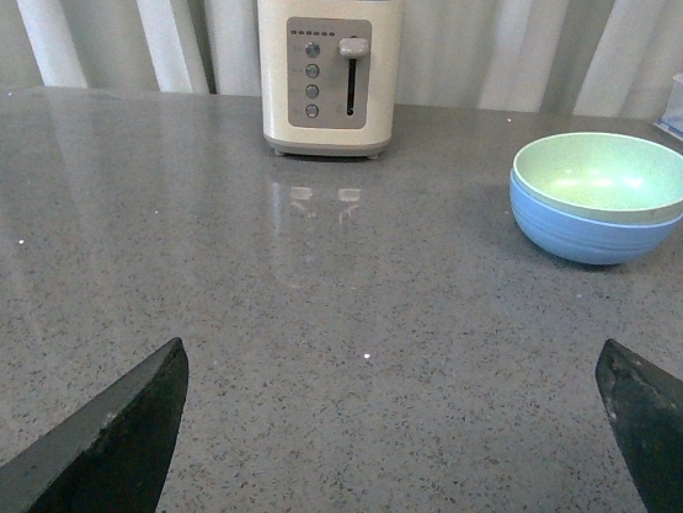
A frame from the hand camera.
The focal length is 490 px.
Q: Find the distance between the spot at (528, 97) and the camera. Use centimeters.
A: 75.2
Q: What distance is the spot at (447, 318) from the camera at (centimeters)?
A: 34.3
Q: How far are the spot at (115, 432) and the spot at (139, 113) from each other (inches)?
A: 28.3
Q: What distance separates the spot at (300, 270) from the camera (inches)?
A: 15.2
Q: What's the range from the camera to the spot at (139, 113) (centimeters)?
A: 70.2
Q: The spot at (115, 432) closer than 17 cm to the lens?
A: yes
